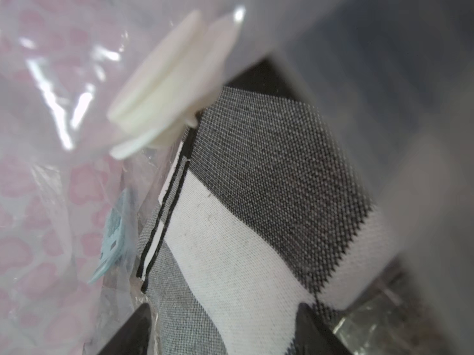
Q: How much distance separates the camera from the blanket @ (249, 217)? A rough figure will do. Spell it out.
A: one hundred sixty-seven millimetres
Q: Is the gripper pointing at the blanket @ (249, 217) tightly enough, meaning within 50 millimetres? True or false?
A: true
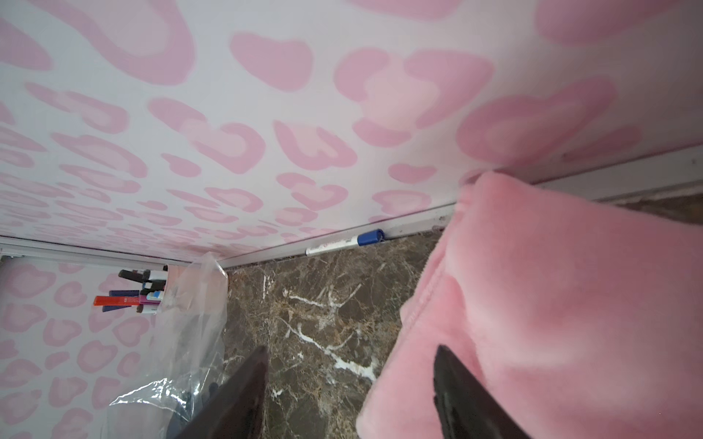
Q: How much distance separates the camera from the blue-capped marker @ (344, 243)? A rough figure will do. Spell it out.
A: three hundred twenty-one millimetres
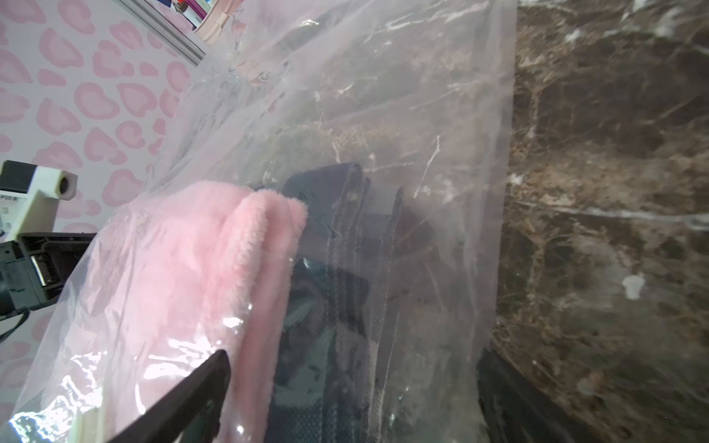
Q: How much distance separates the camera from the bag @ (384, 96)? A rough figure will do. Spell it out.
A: two hundred sixty-six millimetres
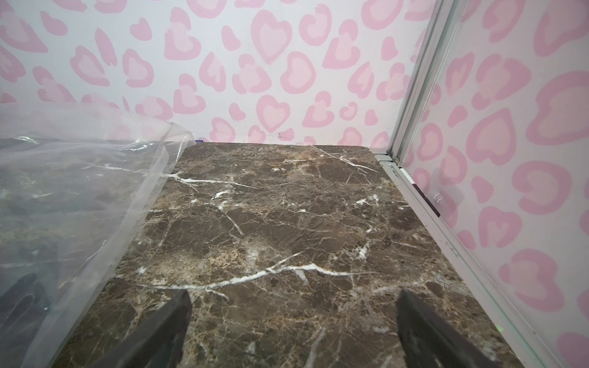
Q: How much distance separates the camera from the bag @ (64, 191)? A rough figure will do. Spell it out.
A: three hundred four millimetres
